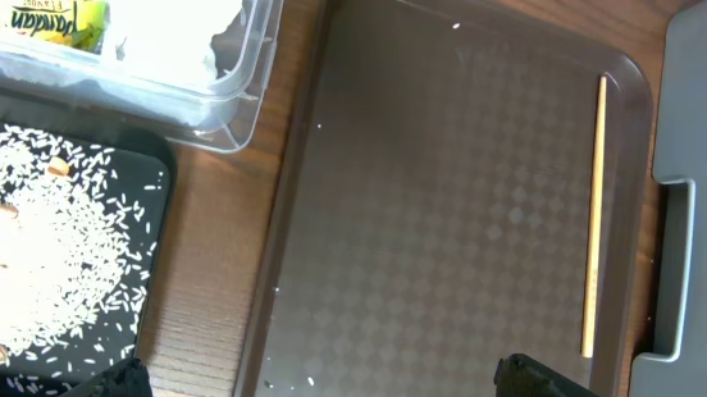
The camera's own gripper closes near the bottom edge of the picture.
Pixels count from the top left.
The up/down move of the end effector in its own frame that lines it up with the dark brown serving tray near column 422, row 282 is 104 mm down.
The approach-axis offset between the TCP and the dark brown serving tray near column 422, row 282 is 200 mm.
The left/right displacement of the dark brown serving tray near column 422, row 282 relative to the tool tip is 78 mm to the right.
